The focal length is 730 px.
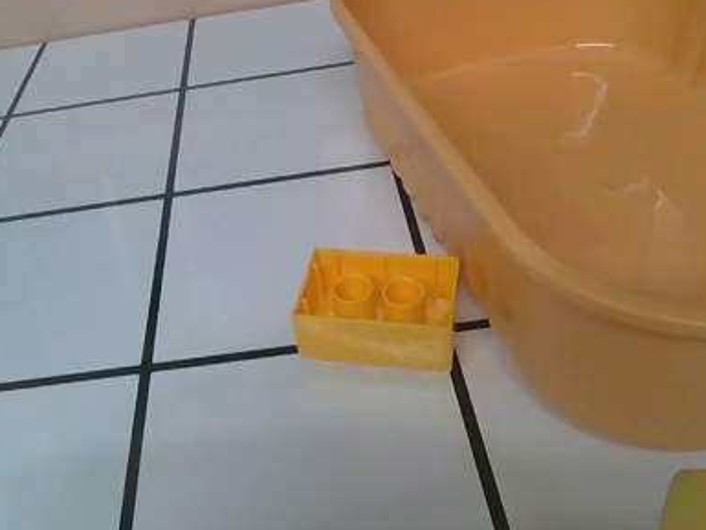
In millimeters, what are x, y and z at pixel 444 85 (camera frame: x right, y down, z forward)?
(44, -87, 354)

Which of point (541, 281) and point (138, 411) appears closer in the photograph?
point (541, 281)

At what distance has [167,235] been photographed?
29.1 centimetres

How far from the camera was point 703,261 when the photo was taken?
0.256m

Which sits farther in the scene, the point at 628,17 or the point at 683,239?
the point at 628,17

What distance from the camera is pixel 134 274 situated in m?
0.275

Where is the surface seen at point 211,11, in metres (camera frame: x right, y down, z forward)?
(-0.092, -0.164, 0.458)

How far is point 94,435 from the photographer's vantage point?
0.720ft

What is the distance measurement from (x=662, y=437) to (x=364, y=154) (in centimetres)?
17.5

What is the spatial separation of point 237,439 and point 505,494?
0.077 meters

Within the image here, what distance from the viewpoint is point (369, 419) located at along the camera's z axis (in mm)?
218

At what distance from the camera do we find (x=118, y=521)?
19.7 cm

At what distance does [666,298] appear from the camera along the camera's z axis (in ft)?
0.804

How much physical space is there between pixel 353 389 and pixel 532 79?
7.91 inches

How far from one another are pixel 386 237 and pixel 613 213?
0.085 metres

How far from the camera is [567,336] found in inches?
7.16

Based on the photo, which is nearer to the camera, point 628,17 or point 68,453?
point 68,453

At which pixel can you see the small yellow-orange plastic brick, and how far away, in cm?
(376, 310), 23.6 cm
